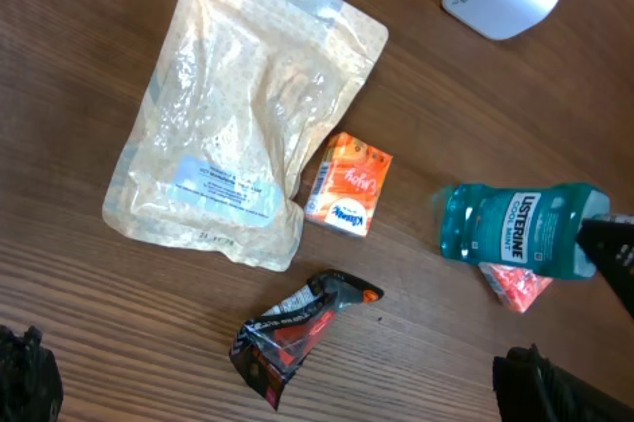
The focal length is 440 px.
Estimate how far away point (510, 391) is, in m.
0.09
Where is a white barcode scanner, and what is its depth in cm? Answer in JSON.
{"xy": [501, 3], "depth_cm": 38.6}
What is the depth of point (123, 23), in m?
0.31
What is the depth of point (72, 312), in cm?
30.7
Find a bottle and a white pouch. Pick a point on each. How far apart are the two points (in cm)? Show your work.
Bottle: pixel (510, 226), depth ≈ 35.8 cm
White pouch: pixel (271, 50), depth ≈ 32.0 cm
Difference in the image plane ≈ 23.5 cm
Depth difference = 35.8 - 32.0 = 3.8 cm
Total distance = √(difference in the image plane² + depth difference²) = √(23.5² + 3.8²) = 23.8 cm
